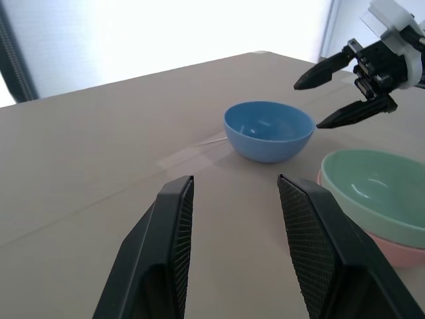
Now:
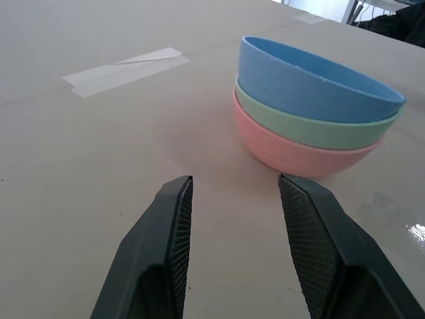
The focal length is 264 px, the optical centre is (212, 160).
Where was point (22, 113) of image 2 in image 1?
[132, 197]
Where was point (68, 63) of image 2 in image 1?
[157, 144]
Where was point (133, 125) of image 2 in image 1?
[224, 206]
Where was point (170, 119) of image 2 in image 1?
[255, 199]
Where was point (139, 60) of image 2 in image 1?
[215, 137]
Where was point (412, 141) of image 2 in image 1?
out of view
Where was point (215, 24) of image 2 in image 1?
[272, 94]
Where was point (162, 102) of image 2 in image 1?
[244, 181]
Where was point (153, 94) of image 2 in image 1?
[235, 172]
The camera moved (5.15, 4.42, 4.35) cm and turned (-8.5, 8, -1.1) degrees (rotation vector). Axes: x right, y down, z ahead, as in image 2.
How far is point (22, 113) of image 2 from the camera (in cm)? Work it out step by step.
In image 1: (132, 197)
Lens distortion: too large to triangulate
Estimated depth ≈ 26.4 cm
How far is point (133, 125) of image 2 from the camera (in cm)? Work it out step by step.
In image 1: (224, 206)
Lens distortion: small
With the camera's turn undone = (224, 206) rotated by (8.5, -8, 1.1) degrees = (187, 166)
Shift in x = 187 − 133 = 54 px
Pixels from centre = 187 − 212 = -25 px
Depth = (focal length × move right − pixels from centre × move ahead) ÷ shift = (264 × 5.15 − (-25) × 4.35) ÷ 54 = (1359.6 − (-108.75)) ÷ 54 = 1468.35 ÷ 54 = 27.2 cm
